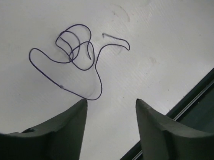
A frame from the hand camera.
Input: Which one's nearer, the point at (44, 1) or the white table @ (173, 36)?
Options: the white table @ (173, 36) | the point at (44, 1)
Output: the point at (44, 1)
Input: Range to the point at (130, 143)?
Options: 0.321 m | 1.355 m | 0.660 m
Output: 0.321 m
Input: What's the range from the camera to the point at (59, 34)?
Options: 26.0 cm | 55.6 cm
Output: 26.0 cm
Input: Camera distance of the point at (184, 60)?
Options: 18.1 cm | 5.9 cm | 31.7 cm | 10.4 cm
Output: 31.7 cm
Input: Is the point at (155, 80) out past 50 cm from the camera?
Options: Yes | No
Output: No
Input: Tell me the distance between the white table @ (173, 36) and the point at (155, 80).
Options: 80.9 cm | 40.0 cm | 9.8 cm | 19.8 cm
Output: 9.8 cm
